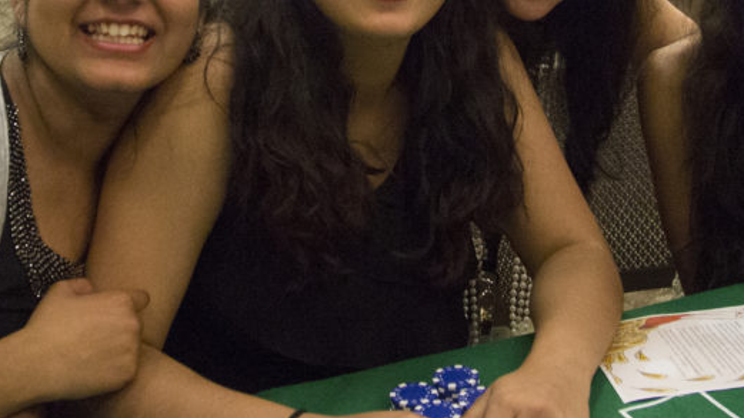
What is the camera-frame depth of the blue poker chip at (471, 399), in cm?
126.9
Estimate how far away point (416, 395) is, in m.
1.258
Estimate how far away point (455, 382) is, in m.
1.302
